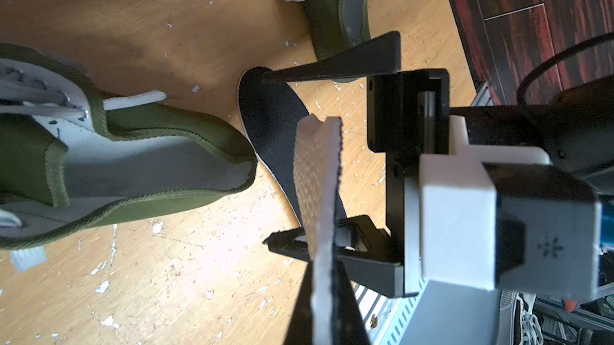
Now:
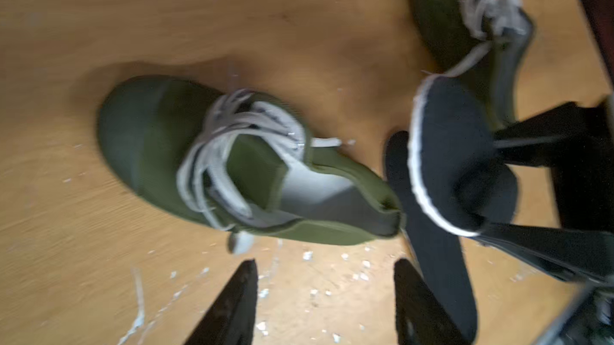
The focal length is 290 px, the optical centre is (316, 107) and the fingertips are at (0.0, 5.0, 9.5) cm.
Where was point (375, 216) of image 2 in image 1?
[226, 169]
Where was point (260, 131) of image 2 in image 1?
[2, 104]
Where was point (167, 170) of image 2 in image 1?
out of view
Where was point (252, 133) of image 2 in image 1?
out of view
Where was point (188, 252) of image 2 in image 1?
out of view
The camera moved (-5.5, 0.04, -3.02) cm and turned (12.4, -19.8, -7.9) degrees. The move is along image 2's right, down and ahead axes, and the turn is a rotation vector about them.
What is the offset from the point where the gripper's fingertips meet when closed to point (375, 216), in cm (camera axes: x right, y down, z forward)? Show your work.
Match in image 1: (226, 169)
Lens distortion: small
Without the rotation = (226, 169) rotated by (-12.4, 19.8, 7.9) degrees = (314, 228)
Disparity in x = 314 - 375 = -61 px
Pixels from centre = 314 - 316 = -2 px
Depth = (focal length * move right - pixels from centre * move ahead) / disparity = (290 * (-5.5) - (-2) * (-3.02)) / (-61) = (-1595 - 6.04) / (-61) = -1601.04 / (-61) = 26.2 cm
Right of the camera ≈ 5.3 cm
Down from the camera ≈ 9.2 cm
Offset = (right, down, depth) - fingertips = (5.3, 9.2, 26.2) - (0.0, 5.0, 9.5) = (5.3, 4.2, 16.7) cm
Between the fingers? no
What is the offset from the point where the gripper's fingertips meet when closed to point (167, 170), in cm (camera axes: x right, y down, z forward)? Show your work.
Match in image 1: out of view, so can't triangulate
Estimated depth ≈ 21.0 cm
Right of the camera ≈ -10.9 cm
Down from the camera ≈ 4.3 cm
Offset = (right, down, depth) - fingertips = (-10.9, 4.3, 21.0) - (0.0, 5.0, 9.5) = (-10.9, -0.7, 11.5) cm
Between the fingers? no
